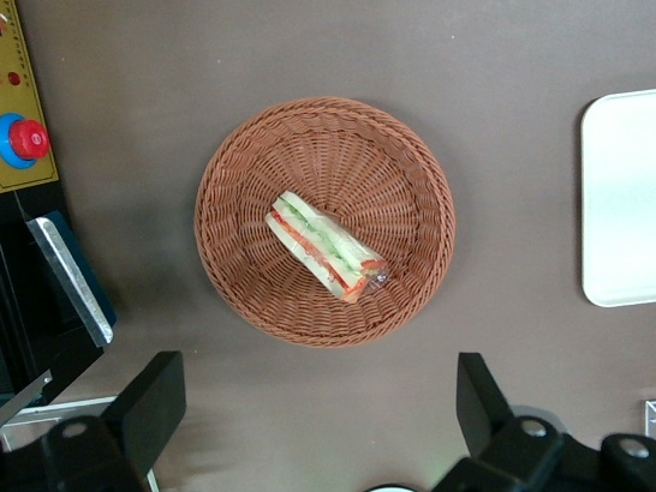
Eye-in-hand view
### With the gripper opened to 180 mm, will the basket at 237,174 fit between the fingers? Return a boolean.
False

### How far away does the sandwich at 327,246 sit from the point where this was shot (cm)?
About 48.9 cm.

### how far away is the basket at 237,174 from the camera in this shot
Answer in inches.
About 21.3 in from the camera.

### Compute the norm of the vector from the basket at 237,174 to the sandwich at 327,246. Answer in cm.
That's roughly 14.3 cm.

